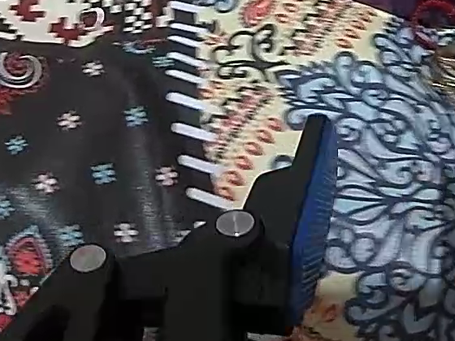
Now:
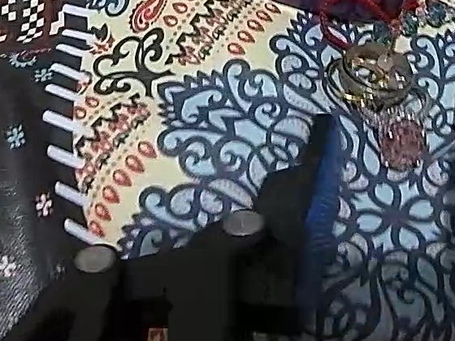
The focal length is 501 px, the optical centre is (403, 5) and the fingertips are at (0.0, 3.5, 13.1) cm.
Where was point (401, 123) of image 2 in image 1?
out of view
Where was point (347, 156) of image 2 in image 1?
[439, 133]
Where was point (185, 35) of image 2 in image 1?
[298, 31]
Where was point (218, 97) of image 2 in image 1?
[330, 83]
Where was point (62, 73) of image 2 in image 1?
[181, 60]
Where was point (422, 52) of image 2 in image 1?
out of view
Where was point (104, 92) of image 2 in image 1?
[225, 77]
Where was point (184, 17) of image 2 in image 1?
[294, 15]
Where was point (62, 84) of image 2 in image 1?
[184, 70]
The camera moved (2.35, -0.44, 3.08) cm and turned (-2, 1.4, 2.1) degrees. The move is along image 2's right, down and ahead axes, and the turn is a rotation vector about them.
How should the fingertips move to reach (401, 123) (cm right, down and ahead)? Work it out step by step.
In image 1: out of view, so can't triangulate
Estimated depth: about 13.6 cm
Right of the camera = (x - centre x) * depth / focal length = (401 - 403) * 13.6 / 501 = -0.1 cm
Down from the camera = (y - centre y) * depth / focal length = (123 - 5) * 13.6 / 501 = 3.2 cm
From the fingertips = (right, down, depth) - fingertips = (-0.1, 3.2, 13.6) - (0.0, 3.5, 13.1) = (-0.1, -0.3, 0.5) cm
Would the fingertips close on that exact spot? maybe
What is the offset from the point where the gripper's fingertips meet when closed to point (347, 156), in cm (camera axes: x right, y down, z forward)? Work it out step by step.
In image 1: (439, 133)
Lens distortion: small
Corrected for the turn = (439, 133) rotated by (2, -1.4, -2.1) degrees = (431, 113)
Shift in x = 431 - 347 = 84 px
Pixels from centre = 431 - 403 = 28 px
Depth = (focal length * move right - pixels from centre * move ahead) / shift = (501 * 2.35 - 28 * 3.08) / 84 = (1177.35 - 86.24) / 84 = 1091.11 / 84 = 13.0 cm
Right of the camera: about -1.5 cm
Down from the camera: about 4.1 cm
From the fingertips = (right, down, depth) - fingertips = (-1.5, 4.1, 13.0) - (0.0, 3.5, 13.1) = (-1.5, 0.6, -0.1) cm
Would the fingertips close on that exact spot? yes
